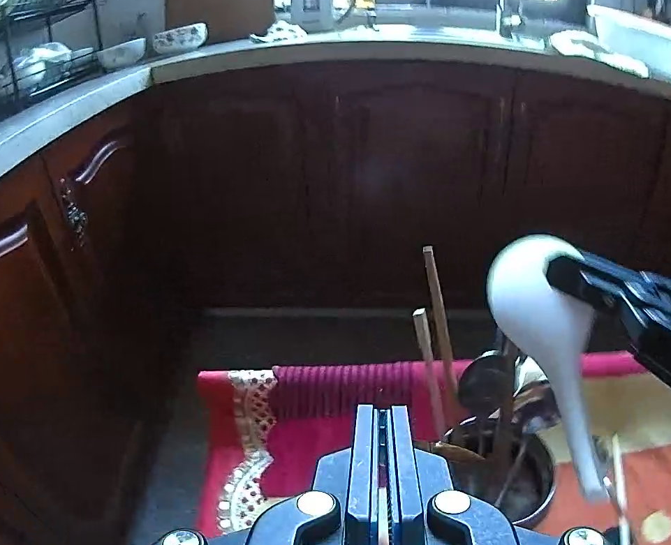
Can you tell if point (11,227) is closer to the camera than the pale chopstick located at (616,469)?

No.

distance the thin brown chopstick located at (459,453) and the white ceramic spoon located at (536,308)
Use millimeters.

Roughly 112 millimeters.

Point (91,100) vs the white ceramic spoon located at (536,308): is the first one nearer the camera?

No.

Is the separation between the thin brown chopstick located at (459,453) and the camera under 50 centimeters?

Yes.

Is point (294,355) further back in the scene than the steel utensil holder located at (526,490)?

Yes.

